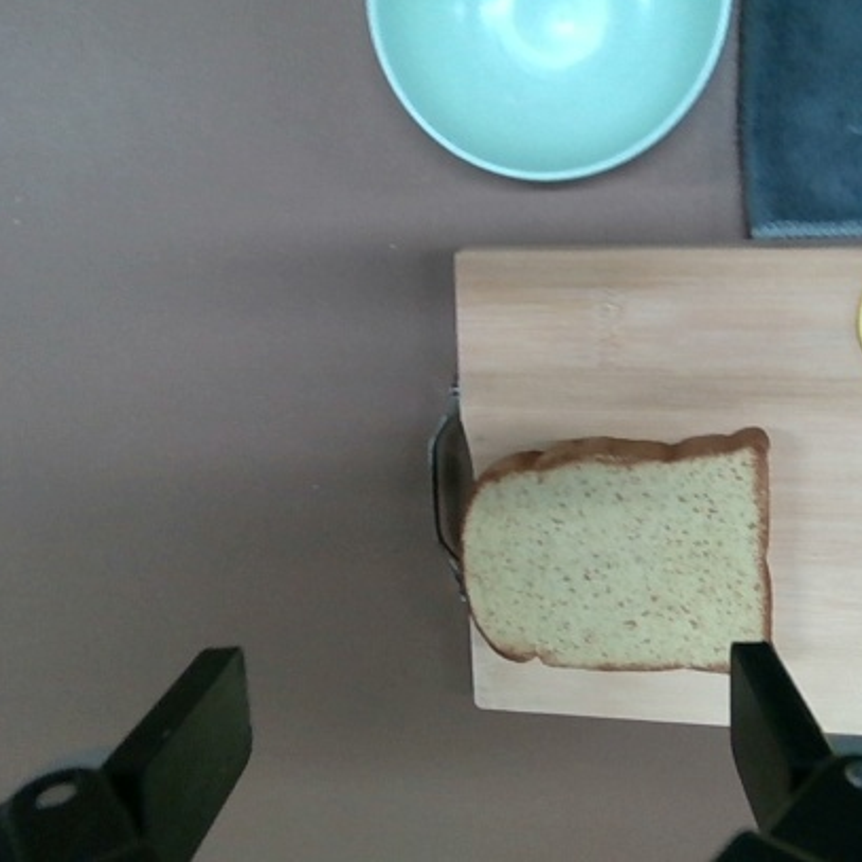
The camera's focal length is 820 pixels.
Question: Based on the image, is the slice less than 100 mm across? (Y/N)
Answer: N

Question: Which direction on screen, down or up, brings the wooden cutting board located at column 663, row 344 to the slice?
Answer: down

